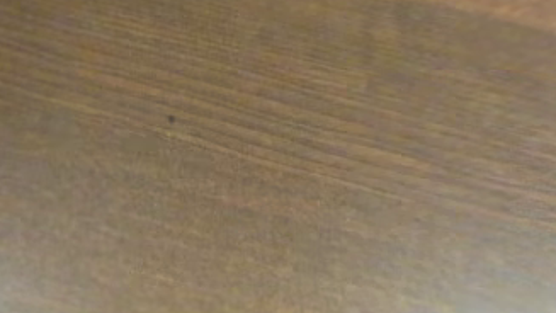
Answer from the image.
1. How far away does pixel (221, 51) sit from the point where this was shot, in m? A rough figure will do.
Around 0.30 meters
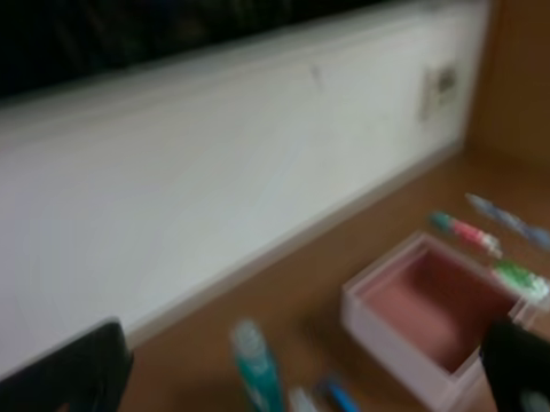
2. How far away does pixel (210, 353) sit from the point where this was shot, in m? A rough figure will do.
Around 0.63 meters
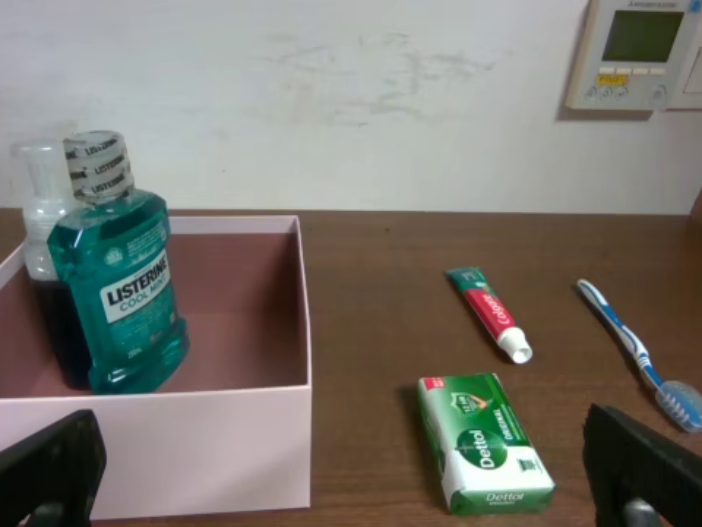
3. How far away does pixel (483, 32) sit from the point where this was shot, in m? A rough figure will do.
Around 0.55 meters
